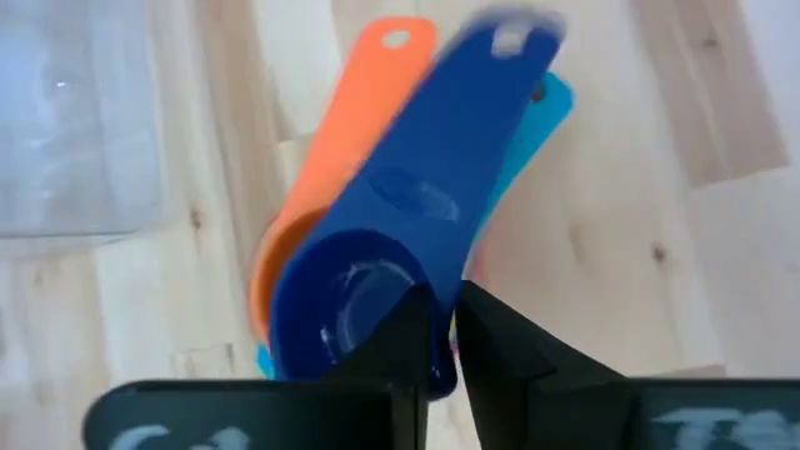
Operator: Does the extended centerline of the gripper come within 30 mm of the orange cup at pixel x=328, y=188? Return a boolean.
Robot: False
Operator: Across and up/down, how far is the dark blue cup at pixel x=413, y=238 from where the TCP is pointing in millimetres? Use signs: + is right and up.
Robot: [-7, 12]
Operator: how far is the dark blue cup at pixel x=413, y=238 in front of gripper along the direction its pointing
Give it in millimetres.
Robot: 15
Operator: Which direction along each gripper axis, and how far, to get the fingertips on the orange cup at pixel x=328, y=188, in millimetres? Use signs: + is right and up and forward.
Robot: [-35, 22, 35]
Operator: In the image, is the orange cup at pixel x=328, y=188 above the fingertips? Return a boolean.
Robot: True
